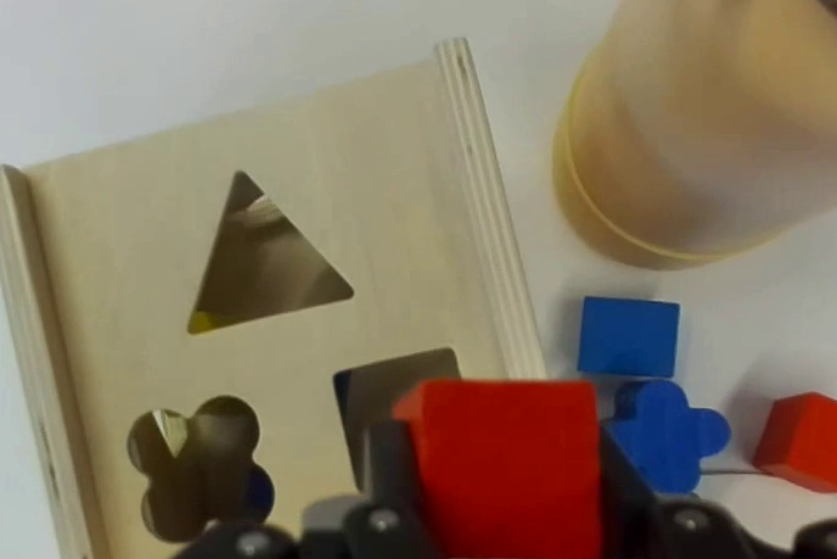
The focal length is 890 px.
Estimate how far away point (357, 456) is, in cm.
24.9
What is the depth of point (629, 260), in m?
0.348
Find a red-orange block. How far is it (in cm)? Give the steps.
Position in the image: (818, 448)
Edge pixels: (803, 487), (836, 400)
Span in pixels = sqrt((836 - 803)^2 + (487 - 400)^2) = 93 px
Real span: about 3.4 cm
Depth = focal length * real span / span in pixels = 890 * 3.4 / 93 = 32.5 cm
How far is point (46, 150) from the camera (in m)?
0.392
